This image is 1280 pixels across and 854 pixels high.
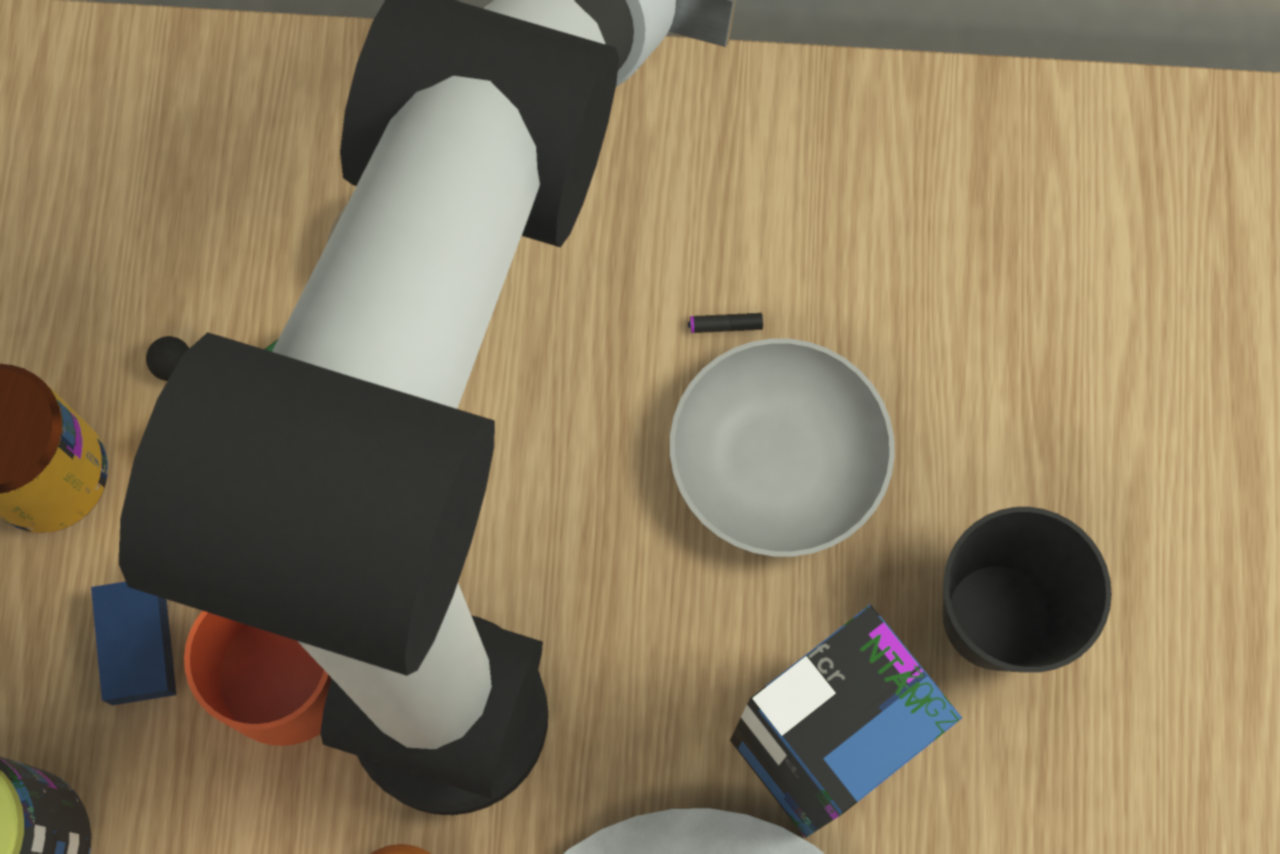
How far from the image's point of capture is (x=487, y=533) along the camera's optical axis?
1190 millimetres

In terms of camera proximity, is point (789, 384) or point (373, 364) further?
point (789, 384)

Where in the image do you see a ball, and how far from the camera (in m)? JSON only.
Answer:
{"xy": [165, 356], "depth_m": 1.189}

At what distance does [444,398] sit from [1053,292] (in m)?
0.651

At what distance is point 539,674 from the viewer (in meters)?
1.138

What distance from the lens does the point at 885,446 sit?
1.174 meters

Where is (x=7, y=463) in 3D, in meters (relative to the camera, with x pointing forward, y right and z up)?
(1.086, -0.342, -0.020)

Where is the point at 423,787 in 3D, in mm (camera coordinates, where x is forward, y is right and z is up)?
(1118, -120, -201)

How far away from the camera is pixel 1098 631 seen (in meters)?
1.085

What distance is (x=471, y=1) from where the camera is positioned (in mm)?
1334

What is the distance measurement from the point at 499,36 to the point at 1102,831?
1.998ft

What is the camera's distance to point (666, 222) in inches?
48.85

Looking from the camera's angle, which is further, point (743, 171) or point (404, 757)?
point (743, 171)

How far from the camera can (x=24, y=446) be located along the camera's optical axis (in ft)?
3.572

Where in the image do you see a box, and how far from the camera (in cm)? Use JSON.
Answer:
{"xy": [841, 721], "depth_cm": 96.4}

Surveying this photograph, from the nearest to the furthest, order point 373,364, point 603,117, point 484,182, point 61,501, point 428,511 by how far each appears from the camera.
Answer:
1. point 428,511
2. point 373,364
3. point 484,182
4. point 603,117
5. point 61,501

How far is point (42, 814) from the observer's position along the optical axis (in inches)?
41.21

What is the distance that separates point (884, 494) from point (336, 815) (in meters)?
0.364

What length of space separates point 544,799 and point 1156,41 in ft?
2.095
